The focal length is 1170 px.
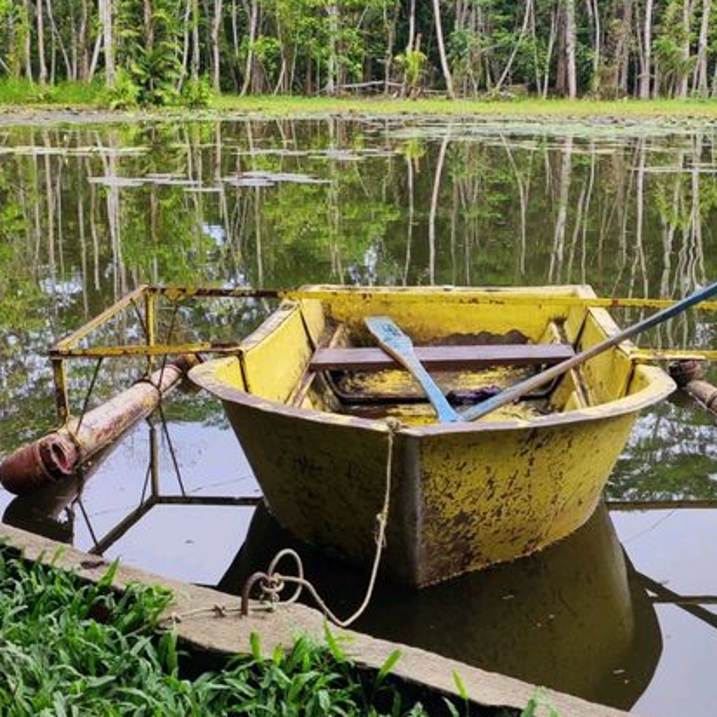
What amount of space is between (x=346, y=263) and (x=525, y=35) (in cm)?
2817

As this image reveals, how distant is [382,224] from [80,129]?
13.6 meters

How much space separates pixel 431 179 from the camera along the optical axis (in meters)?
16.4

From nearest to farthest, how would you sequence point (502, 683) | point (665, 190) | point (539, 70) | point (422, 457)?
point (502, 683), point (422, 457), point (665, 190), point (539, 70)

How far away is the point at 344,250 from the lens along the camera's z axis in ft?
35.0

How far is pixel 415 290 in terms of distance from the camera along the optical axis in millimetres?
6337

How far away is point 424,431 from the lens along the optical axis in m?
3.49

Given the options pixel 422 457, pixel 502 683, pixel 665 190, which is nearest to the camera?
pixel 502 683

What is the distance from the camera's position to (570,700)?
2541 millimetres

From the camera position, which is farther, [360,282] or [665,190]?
[665,190]

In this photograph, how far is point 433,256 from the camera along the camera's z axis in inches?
418

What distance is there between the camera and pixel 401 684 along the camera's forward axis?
105 inches

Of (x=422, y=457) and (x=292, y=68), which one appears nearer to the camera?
(x=422, y=457)

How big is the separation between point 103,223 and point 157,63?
1861cm

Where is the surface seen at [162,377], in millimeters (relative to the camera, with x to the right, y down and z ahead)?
(-1034, 104, 6266)

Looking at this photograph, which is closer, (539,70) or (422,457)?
(422,457)

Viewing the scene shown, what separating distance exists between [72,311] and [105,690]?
5.51m

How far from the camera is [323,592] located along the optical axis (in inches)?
157

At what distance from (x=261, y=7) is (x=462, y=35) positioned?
6.86 metres

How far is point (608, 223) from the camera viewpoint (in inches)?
491

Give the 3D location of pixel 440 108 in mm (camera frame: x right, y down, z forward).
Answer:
(2249, -6834, 32359)

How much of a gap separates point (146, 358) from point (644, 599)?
374 cm

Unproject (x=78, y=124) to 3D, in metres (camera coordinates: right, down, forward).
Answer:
(-5.78, -4.85, 24.99)
